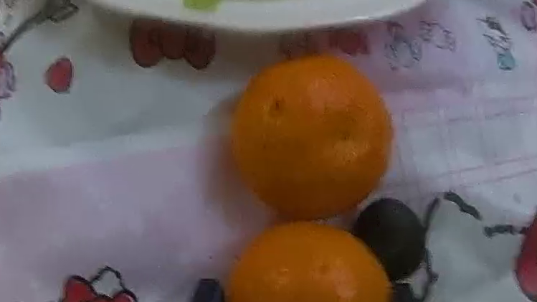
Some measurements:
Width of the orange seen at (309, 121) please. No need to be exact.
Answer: Roughly 4 cm.
